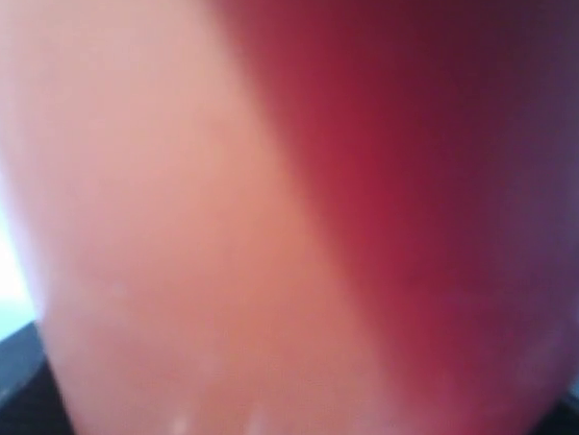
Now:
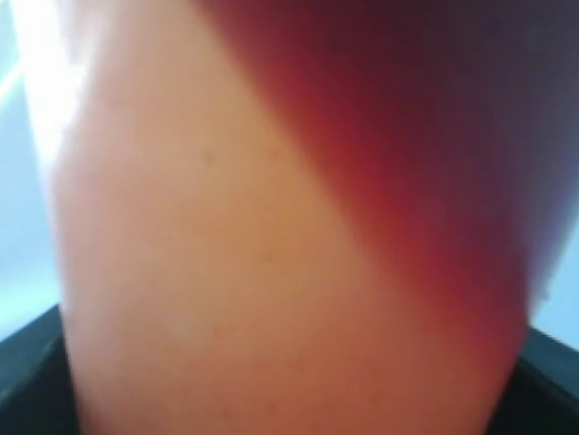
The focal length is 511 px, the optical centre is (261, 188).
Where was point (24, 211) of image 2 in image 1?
out of view
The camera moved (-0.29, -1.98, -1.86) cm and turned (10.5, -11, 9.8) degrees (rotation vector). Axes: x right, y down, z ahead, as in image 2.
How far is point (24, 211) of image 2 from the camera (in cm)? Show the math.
Match in image 1: out of view, so can't triangulate
Depth ≈ 39.0 cm
